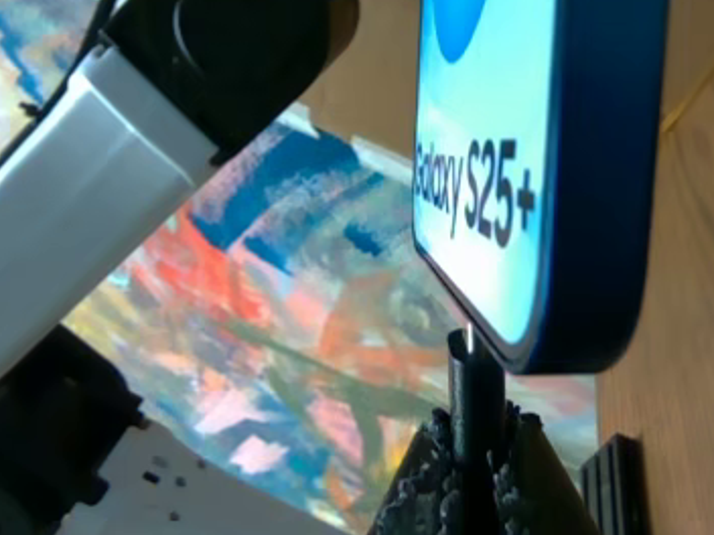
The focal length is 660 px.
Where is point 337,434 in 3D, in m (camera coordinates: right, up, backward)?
(-0.031, -0.318, -1.293)

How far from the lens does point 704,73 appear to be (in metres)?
0.664

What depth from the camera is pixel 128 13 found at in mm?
215

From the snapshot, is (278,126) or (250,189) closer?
(278,126)

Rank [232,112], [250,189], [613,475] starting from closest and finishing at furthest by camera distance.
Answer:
[232,112], [613,475], [250,189]

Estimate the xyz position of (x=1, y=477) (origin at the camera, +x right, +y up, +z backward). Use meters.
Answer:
(-0.151, -0.090, -0.313)

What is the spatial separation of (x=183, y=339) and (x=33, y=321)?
0.954 m

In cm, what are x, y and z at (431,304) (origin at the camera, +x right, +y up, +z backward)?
(11.8, -5.8, -102.2)

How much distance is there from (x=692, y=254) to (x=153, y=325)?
0.929 meters

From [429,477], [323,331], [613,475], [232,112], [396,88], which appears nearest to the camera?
[429,477]

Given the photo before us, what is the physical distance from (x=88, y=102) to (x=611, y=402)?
53.2cm

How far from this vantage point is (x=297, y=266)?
1.040 m

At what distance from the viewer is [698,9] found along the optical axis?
0.626m

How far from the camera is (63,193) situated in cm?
25.2

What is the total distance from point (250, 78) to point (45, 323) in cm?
14.4

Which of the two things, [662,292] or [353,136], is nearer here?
[662,292]

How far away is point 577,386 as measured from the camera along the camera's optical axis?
1.037m

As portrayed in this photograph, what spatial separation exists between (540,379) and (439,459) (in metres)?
1.027

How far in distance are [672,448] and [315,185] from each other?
0.600 metres

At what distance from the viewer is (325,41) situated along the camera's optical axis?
218mm

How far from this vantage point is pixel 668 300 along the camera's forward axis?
0.569 meters

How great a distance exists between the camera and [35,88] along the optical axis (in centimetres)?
95.1

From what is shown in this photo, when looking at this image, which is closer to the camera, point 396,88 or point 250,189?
point 396,88
